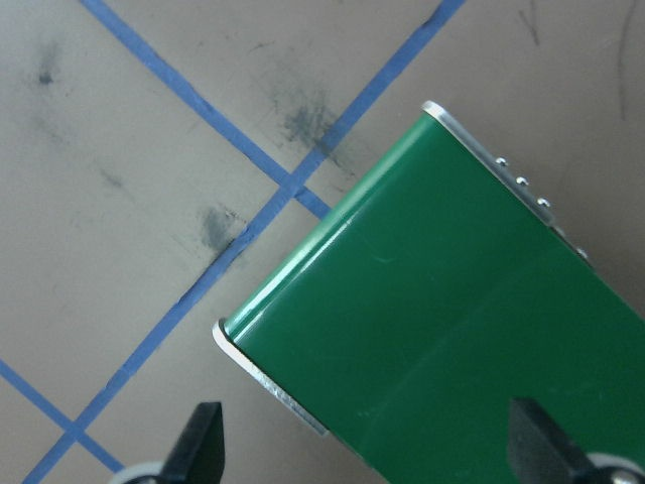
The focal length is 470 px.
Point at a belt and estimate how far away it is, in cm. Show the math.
Position in the image: (454, 303)
Edge pixels: (370, 465), (577, 249)
Apparent size = √((577 - 370)² + (465 - 249)²) = 299 px
True size ≈ 15.0 cm
Distance = focal length · true size / apparent size = 470 · 15.0 / 299 = 23.6 cm
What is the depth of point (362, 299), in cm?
23.0
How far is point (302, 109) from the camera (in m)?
0.29
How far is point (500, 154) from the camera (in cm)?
28.4
